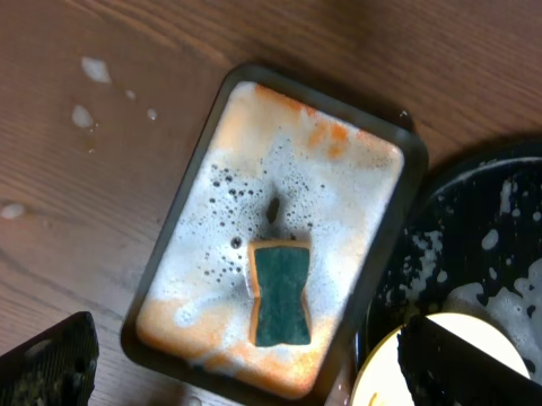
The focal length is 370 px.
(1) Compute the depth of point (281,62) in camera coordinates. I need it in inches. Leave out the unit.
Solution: 14
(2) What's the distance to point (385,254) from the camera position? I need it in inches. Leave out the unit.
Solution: 14
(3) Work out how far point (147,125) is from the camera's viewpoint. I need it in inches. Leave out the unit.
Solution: 13
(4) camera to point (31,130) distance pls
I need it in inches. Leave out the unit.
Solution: 13
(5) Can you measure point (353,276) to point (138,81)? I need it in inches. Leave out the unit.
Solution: 11
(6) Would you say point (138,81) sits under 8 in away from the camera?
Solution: no
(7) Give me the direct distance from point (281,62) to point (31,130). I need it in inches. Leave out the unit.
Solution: 10
